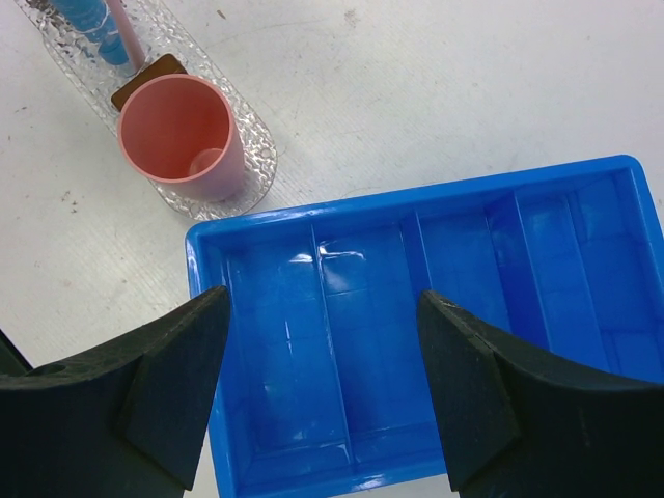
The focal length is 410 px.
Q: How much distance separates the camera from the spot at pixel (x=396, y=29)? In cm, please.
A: 40.8 centimetres
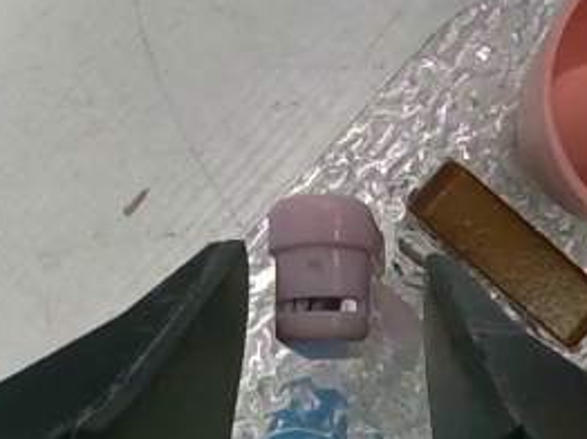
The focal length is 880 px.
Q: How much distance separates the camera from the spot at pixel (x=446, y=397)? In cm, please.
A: 10.5 centimetres
